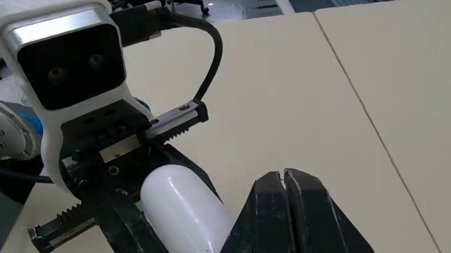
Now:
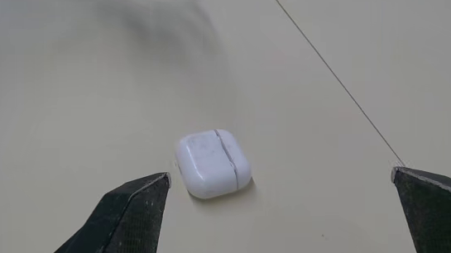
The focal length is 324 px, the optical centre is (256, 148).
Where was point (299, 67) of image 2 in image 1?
[382, 209]
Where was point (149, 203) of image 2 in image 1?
on the gripper
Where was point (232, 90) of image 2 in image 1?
out of view
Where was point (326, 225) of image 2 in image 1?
out of view
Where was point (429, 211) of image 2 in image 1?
on the gripper
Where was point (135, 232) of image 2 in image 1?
on the gripper
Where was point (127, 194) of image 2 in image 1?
on the gripper
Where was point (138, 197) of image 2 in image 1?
on the gripper
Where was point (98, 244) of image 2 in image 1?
on the gripper
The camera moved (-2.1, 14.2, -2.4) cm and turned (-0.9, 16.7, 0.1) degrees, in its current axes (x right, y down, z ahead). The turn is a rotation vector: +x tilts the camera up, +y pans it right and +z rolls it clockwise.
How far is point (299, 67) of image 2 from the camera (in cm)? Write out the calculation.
Match in image 1: (382, 209)
Lens distortion: small
Corrected for the turn = (382, 209) rotated by (0.9, -16.7, -0.1) degrees = (282, 200)
Parallax in y = 200 − 67 = 133 px
Pixels from centre = 200 − 148 = 52 px
Depth = (focal length × move down − pixels from centre × move ahead) ÷ parallax = (324 × 14.2 − 52 × (-2.4)) ÷ 133 = (4600.8 − (-124.8)) ÷ 133 = 4725.6 ÷ 133 = 35.5 cm
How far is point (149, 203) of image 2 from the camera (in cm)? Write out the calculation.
Match in image 1: it moves with the camera, so can't triangulate
Depth by eye ≈ 8.5 cm
